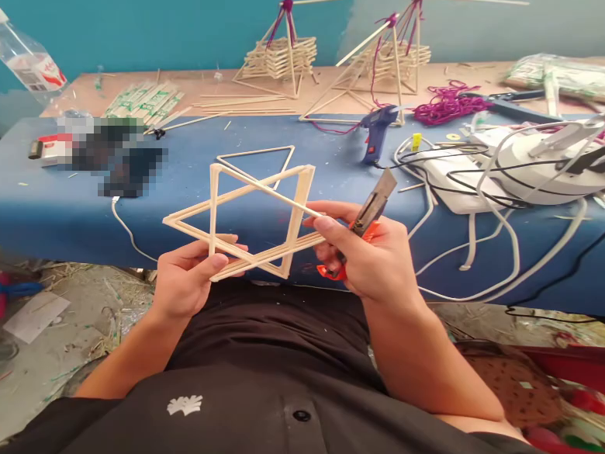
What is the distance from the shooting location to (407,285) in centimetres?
25.0

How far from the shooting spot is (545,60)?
2.345 ft

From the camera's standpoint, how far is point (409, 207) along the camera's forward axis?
1.478ft

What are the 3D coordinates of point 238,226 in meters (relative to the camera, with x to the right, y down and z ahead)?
(-0.103, 0.000, 0.388)

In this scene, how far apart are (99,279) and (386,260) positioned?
134.7 cm

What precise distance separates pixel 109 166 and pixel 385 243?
457 millimetres

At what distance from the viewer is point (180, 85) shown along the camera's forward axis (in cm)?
58.7

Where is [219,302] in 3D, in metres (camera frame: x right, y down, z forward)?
(-0.168, 0.209, 0.478)

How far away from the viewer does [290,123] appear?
53.8 centimetres

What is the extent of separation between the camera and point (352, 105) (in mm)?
626

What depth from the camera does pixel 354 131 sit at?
1.797ft

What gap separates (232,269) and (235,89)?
2.014 ft

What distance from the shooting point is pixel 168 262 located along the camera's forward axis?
0.807 feet

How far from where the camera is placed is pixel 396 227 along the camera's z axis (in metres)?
0.258

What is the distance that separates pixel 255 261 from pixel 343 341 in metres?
0.313

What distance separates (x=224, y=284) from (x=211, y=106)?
0.545 meters

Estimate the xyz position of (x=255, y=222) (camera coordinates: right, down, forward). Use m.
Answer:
(-0.076, -0.010, 0.396)
